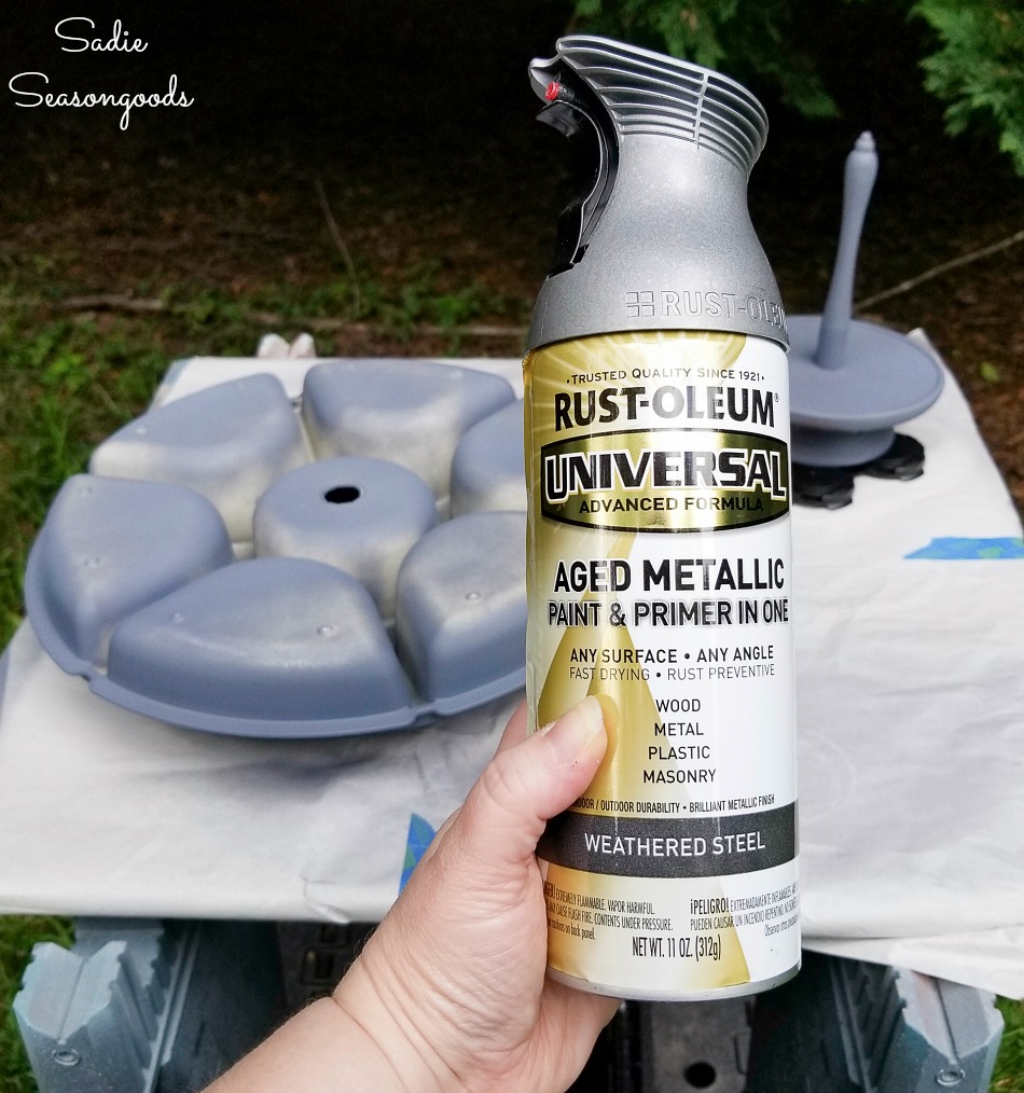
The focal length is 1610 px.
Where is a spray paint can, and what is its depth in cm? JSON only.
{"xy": [661, 535], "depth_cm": 40.0}
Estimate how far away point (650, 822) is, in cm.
40.2
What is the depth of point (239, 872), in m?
0.557
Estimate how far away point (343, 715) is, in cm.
57.9
